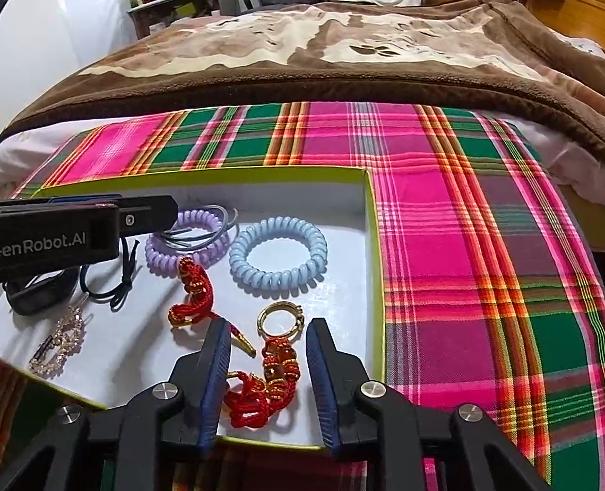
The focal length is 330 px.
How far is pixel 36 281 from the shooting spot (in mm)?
185

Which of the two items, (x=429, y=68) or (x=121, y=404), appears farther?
(x=429, y=68)

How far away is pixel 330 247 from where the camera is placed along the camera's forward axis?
190mm

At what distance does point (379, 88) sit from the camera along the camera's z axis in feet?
1.375

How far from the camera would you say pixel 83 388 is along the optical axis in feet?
0.431

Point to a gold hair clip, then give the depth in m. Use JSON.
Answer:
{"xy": [61, 342], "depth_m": 0.148}

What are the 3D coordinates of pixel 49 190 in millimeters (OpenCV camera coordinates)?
(-219, -50, 220)

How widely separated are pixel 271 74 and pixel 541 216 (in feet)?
1.356

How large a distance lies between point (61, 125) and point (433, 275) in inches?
27.05

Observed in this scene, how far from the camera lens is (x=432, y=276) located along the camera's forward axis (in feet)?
0.563

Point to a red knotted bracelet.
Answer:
(263,395)

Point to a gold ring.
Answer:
(282, 318)

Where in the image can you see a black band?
(37,297)

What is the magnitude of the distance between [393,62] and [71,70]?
5.810ft

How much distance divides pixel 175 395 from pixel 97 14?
239.4cm

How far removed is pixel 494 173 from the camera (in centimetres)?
23.1

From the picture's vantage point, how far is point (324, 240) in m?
0.182

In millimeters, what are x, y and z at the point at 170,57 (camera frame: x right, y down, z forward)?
(-354, -529, 747)

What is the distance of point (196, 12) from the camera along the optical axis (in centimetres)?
190.3

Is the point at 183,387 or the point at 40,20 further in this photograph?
the point at 40,20

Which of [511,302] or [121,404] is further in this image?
[511,302]
